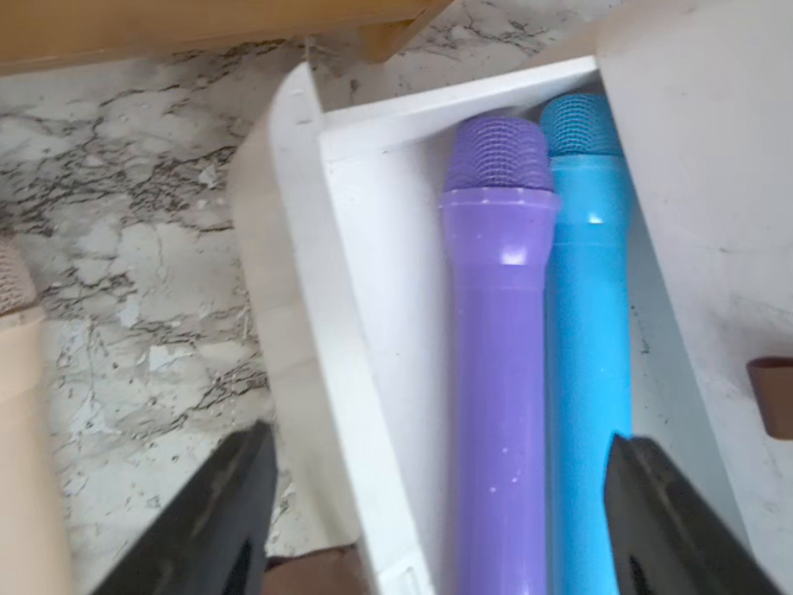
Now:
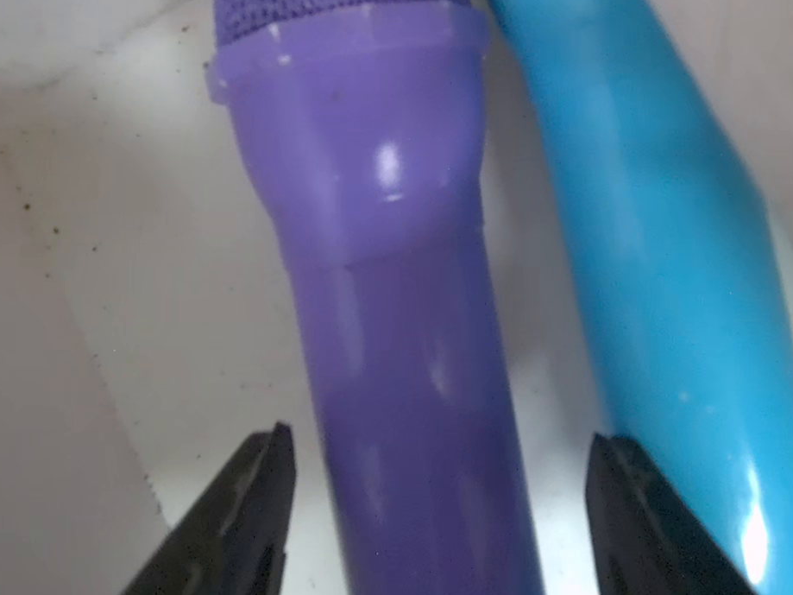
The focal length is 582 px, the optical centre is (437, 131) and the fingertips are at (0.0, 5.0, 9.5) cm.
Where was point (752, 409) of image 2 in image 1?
[620, 376]
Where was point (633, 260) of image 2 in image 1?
[587, 312]
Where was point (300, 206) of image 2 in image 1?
[486, 260]
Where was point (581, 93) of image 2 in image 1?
[584, 248]
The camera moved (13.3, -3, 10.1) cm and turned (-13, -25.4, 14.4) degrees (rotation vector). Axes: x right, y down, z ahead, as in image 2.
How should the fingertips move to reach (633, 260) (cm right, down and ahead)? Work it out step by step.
In image 1: (587, 312)
Lens distortion: small
Without the rotation = (587, 312) rotated by (13, 25.4, -14.4) degrees = (943, 113)
Disparity in x = 943 - 633 = 310 px
Pixels from centre = 943 - 437 = 506 px
Depth = (focal length * move right - pixels from centre * move ahead) / disparity = (582 * 13.3 - 506 * 10.1) / 310 = (7740.6 - 5110.6) / 310 = 2630 / 310 = 8.5 cm
Right of the camera: about 2.9 cm
Down from the camera: about 1.7 cm
Offset = (right, down, depth) - fingertips = (2.9, 1.7, 8.5) - (0.0, 5.0, 9.5) = (2.9, -3.3, -1.0) cm
Is that point where the fingertips would close? no
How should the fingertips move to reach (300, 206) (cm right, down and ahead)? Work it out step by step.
In image 1: (486, 260)
Lens distortion: small
Without the rotation = (486, 260) rotated by (13, 25.4, -14.4) degrees = (789, 80)
Disparity in x = 789 - 300 = 489 px
Pixels from centre = 789 - 437 = 352 px
Depth = (focal length * move right - pixels from centre * move ahead) / disparity = (582 * 13.3 - 352 * 10.1) / 489 = (7740.6 - 3555.2) / 489 = 4185.4 / 489 = 8.6 cm
Right of the camera = (x - centre x) * depth / focal length = (300 - 437) * 8.6 / 582 = -2.0 cm
Down from the camera = (y - centre y) * depth / focal length = (206 - 131) * 8.6 / 582 = 1.1 cm
Offset = (right, down, depth) - fingertips = (-2.0, 1.1, 8.6) - (0.0, 5.0, 9.5) = (-2.0, -3.9, -0.9) cm
Is that point where the fingertips would close? no
